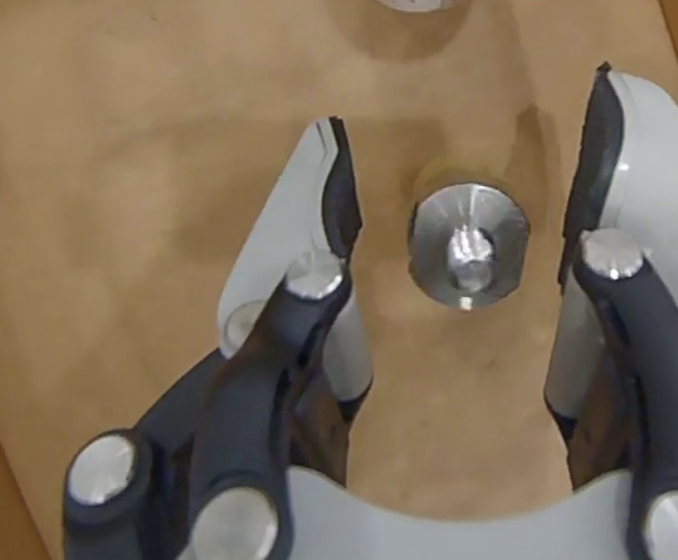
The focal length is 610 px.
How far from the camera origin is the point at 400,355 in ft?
0.580

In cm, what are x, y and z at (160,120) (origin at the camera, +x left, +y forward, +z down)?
(4.7, 16.6, -4.2)

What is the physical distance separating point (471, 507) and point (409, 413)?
0.034 m

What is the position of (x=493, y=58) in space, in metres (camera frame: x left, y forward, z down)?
(-0.039, 0.151, -0.058)

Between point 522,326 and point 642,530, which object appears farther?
point 522,326

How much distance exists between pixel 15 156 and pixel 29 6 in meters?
0.039

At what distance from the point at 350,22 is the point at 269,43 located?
0.022 metres

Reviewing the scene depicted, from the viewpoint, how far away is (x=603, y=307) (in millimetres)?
82

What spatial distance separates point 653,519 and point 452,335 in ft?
0.377

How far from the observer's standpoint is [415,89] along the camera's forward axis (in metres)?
0.156

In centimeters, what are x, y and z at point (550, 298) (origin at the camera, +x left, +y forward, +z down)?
(-5.7, 16.7, 0.7)

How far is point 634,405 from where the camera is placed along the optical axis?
7.2 cm

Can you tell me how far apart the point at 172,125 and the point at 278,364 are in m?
0.103

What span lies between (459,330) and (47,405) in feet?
0.362

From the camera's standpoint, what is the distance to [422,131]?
6.26 inches

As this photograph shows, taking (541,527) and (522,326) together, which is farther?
(522,326)

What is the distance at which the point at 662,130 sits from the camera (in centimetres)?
9.3

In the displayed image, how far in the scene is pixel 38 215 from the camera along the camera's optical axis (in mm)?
177

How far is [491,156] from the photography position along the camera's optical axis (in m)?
0.159

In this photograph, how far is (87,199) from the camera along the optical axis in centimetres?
17.4
